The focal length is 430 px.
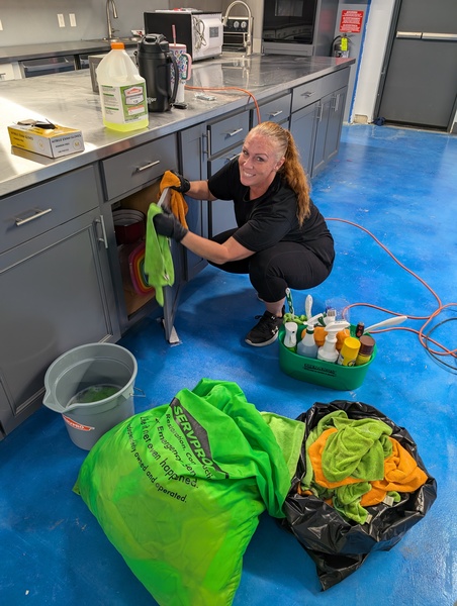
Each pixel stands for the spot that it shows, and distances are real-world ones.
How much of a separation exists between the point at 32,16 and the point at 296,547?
4360mm

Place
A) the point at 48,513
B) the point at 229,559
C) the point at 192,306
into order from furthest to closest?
the point at 192,306
the point at 48,513
the point at 229,559

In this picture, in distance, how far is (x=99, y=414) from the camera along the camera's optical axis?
1.34 m

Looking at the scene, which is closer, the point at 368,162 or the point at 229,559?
the point at 229,559

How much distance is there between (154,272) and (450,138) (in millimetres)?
4700

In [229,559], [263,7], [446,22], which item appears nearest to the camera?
[229,559]

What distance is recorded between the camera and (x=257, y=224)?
163 cm

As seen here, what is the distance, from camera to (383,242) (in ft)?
9.09

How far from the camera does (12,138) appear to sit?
1.34m

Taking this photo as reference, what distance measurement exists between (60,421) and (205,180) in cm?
122

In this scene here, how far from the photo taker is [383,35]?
4.87 metres

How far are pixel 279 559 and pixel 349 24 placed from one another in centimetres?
533

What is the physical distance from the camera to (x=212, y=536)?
1.03 meters

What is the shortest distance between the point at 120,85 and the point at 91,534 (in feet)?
4.60

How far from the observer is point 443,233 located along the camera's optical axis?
289 cm

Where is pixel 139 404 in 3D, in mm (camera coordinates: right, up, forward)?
(-339, -385, 1620)

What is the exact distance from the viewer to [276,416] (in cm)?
140

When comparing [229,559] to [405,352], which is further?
[405,352]

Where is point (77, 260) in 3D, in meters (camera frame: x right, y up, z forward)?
(-0.51, 0.15, 1.46)

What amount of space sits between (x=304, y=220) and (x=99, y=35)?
3.69 meters

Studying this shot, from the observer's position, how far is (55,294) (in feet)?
4.64

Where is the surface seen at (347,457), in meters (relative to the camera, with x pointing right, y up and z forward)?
(0.34, -0.44, 1.21)

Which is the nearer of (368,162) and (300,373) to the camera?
(300,373)
